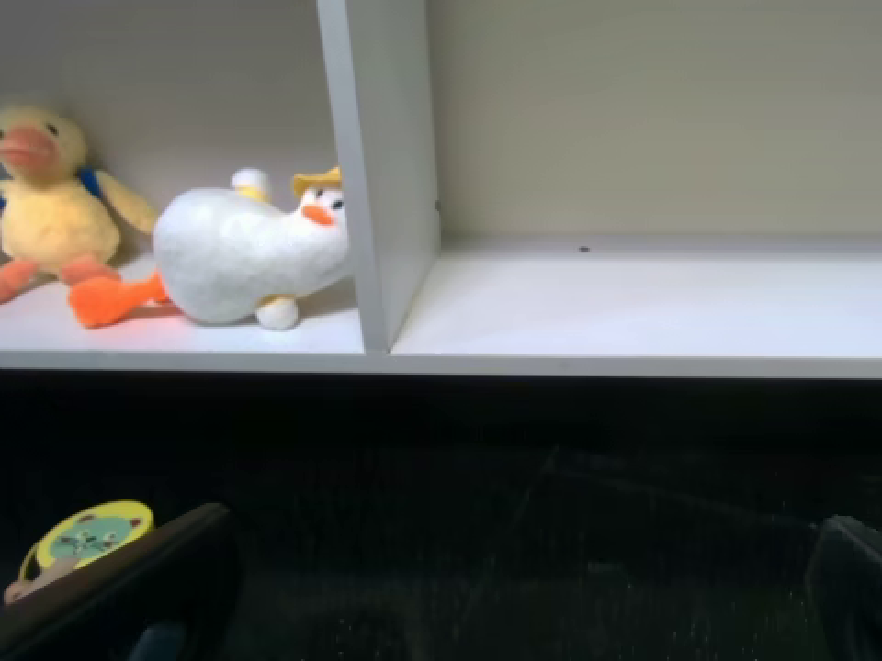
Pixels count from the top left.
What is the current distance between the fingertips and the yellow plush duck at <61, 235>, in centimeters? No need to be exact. 44 cm.
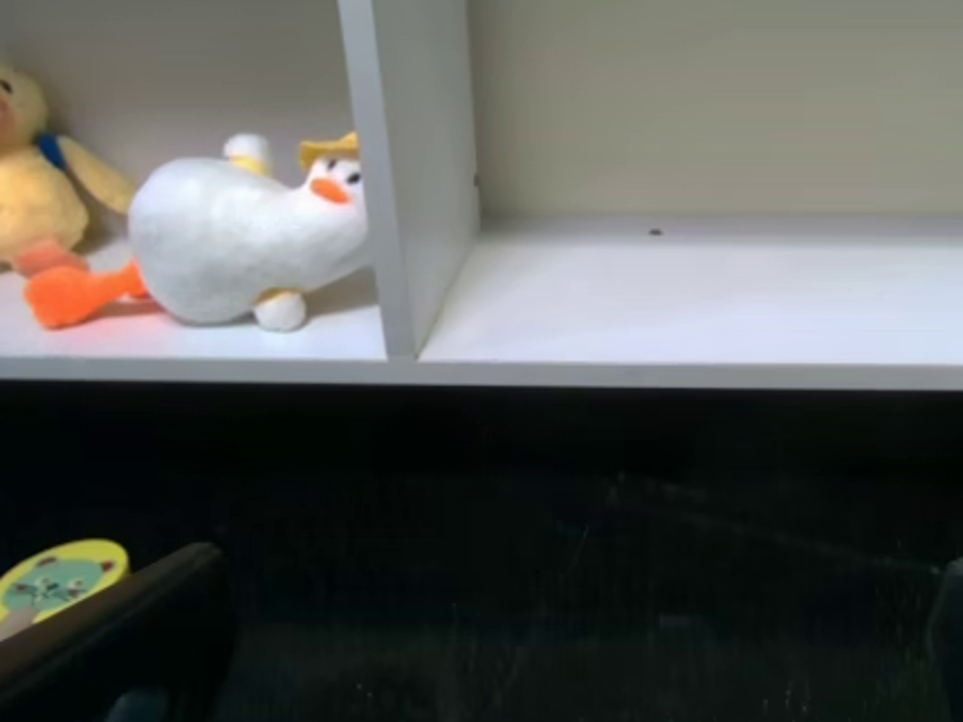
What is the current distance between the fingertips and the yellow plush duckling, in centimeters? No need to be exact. 43 cm.
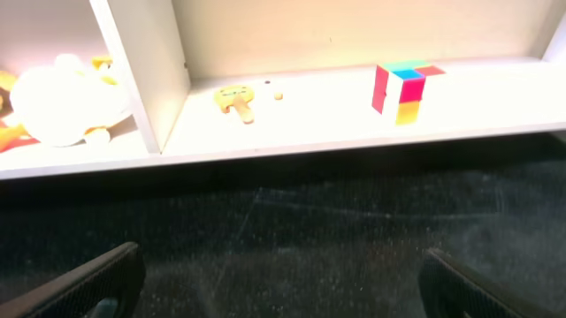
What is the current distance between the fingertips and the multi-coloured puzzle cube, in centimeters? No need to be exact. 23 cm.
